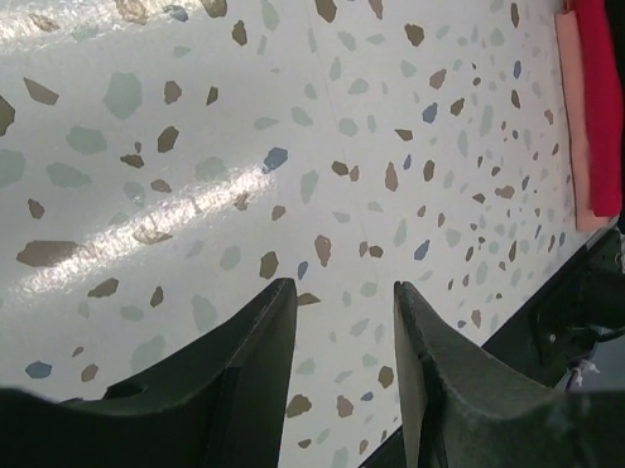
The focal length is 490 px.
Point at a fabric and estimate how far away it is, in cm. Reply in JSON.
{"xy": [587, 223], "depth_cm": 54.0}
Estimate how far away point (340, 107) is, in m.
0.306
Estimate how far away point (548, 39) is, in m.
0.460
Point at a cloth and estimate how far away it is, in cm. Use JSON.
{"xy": [602, 85], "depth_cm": 45.5}
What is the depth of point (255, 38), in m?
0.262
